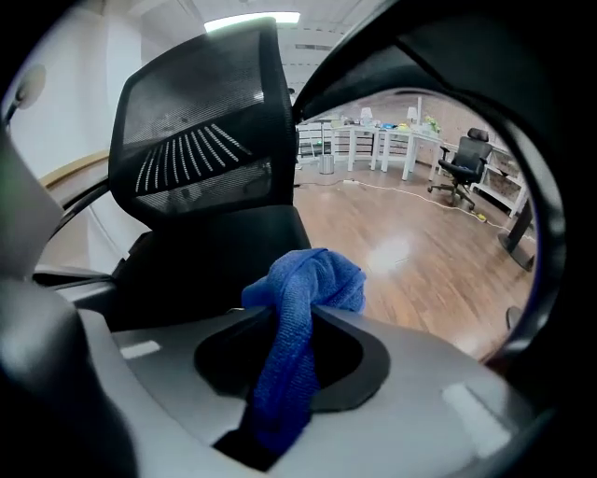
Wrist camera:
Now find how far the spot at (357, 292) is from the spot at (306, 354).
A) 67 mm
B) 388 mm
C) 121 mm
D) 216 mm
Answer: A
Tell me the distance from the viewpoint to the spot at (306, 354).
A) 115 mm
B) 179 mm
C) 75 mm
Answer: C
how far is the spot at (288, 330) from the spot at (361, 200) in real life
A) 734 mm
B) 351 mm
C) 1535 mm
Answer: C
depth from camera for the spot at (391, 245)
A) 1190 mm
B) 2353 mm
C) 1673 mm
D) 847 mm
Answer: D
The spot at (361, 200) vs the spot at (356, 223): is the first one nearer the camera?
A) No
B) Yes
Answer: A
